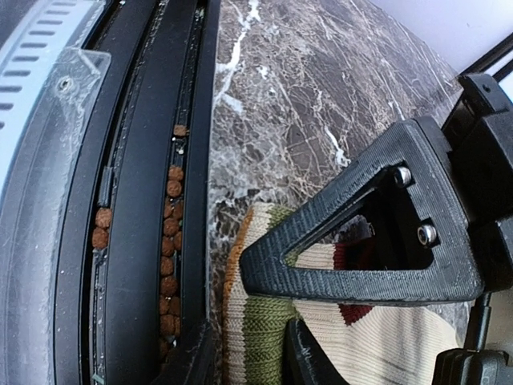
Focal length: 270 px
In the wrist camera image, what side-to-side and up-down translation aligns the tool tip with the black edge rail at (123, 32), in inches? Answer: left by 3, up by 5
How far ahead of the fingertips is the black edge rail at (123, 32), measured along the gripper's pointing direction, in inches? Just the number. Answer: 4
